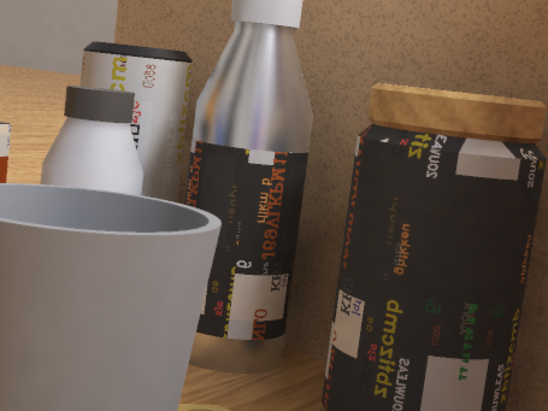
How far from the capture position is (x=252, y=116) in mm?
434

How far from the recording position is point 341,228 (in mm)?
480

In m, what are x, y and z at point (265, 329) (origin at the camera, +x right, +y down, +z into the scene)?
(-0.004, 0.054, 0.452)

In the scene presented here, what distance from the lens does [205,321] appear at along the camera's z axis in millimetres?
448

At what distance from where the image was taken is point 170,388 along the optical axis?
24.4 centimetres

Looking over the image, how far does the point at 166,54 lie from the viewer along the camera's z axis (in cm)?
48.4

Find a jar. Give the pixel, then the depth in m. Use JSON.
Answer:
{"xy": [434, 269], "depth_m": 0.366}

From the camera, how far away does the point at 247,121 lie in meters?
0.43

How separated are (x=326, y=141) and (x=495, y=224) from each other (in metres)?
0.13

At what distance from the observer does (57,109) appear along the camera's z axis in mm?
2108

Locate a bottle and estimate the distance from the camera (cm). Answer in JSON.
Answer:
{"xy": [251, 183], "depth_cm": 43.8}

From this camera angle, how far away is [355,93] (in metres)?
0.47

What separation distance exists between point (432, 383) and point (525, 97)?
0.412ft

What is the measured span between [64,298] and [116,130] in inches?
9.09

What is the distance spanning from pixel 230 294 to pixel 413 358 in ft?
0.33

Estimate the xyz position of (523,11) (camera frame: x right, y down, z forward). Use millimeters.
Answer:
(98, -77, 424)
